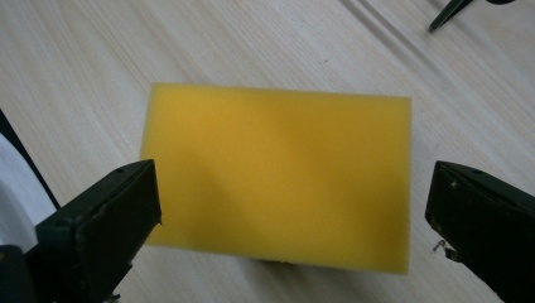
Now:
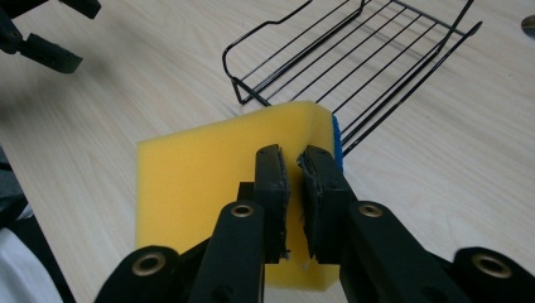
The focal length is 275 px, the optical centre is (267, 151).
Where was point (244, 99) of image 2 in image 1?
out of view
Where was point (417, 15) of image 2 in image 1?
out of view
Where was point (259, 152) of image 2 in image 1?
moved
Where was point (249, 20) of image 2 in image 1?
out of view
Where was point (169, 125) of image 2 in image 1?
out of view
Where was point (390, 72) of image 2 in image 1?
out of view
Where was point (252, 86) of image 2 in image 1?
out of view
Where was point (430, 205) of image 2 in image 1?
out of view
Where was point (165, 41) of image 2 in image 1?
out of view
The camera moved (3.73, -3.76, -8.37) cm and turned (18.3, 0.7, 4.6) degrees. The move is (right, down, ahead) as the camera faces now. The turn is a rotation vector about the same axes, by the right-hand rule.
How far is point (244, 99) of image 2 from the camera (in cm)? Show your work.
Match in image 1: out of view, so can't triangulate
Depth ≈ 29.4 cm
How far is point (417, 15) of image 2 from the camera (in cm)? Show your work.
Match in image 1: out of view, so can't triangulate
Depth ≈ 33.1 cm
